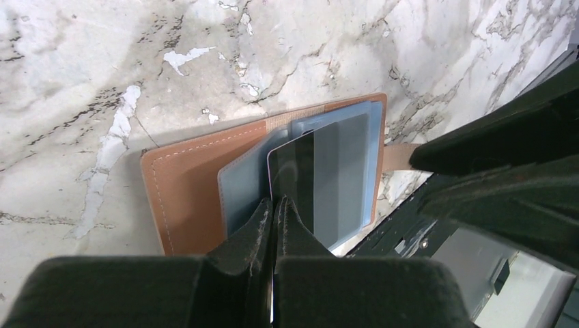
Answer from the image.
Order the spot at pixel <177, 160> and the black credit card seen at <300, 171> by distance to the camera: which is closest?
spot at pixel <177, 160>
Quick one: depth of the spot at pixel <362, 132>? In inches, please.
7.4
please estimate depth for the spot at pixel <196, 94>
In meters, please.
0.122
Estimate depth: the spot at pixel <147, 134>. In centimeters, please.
11.4
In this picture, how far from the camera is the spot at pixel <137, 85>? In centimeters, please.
10.7
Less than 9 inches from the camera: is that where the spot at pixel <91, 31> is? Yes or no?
yes
